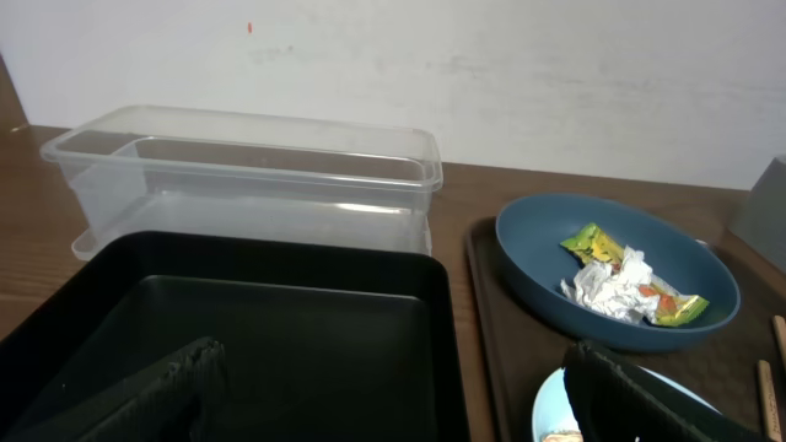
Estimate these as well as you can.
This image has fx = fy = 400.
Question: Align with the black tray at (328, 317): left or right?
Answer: Left for the black tray at (328, 317).

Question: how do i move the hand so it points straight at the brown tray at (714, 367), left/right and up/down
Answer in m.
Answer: Needs 0.248 m right and 0.165 m down to point at the brown tray at (714, 367).

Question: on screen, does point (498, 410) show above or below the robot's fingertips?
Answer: Point (498, 410) appears below the robot's fingertips in the photo.

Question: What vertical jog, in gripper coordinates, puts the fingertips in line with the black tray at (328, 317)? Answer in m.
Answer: The gripper's vertical error to the black tray at (328, 317), expressed in its own frame, is 0.138 m down.

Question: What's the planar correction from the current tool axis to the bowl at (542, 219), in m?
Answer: In the end effector's frame, pointing the fingers straight at the bowl at (542, 219) calls for a shift of 0.161 m right and 0.118 m down.

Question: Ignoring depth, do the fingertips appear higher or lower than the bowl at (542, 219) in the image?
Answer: The fingertips are lower in the image.

